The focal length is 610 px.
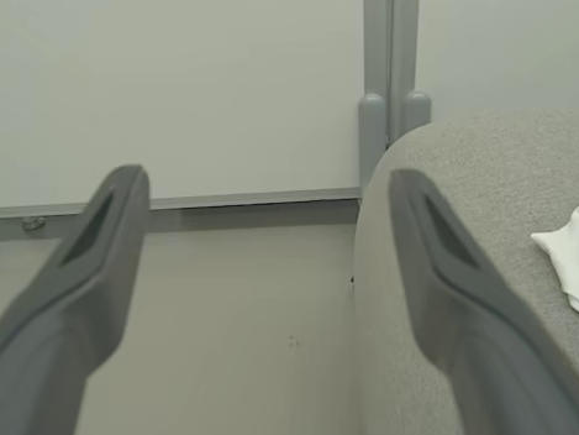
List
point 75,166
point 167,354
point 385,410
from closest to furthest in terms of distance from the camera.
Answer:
point 385,410 → point 167,354 → point 75,166

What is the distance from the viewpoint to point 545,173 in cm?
44.5

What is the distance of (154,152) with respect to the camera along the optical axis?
3.037 feet

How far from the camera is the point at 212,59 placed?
33.38 inches

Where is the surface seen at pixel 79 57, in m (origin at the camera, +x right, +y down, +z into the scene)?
(-0.305, -0.230, 0.840)

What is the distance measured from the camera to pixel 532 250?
15.07 inches

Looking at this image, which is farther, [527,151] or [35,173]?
[35,173]

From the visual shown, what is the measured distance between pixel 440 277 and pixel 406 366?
0.308 m

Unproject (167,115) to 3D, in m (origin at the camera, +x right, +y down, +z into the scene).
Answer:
(-0.185, -0.153, 0.894)

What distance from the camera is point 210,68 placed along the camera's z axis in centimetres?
85.6

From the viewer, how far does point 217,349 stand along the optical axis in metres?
0.809

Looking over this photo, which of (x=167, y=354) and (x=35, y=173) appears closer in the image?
(x=167, y=354)

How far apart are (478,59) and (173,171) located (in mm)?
482

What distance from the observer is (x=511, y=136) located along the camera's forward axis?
498 mm

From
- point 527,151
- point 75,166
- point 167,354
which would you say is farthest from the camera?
point 75,166

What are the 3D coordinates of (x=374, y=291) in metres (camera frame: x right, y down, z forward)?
(0.064, 0.055, 0.479)

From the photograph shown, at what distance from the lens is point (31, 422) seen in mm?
66

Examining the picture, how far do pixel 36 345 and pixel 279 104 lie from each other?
83.5cm

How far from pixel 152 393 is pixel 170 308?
15.0 cm

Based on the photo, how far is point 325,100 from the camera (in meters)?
0.886

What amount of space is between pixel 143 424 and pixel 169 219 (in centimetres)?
41.6

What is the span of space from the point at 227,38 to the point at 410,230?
783 mm

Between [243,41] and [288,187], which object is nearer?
[243,41]
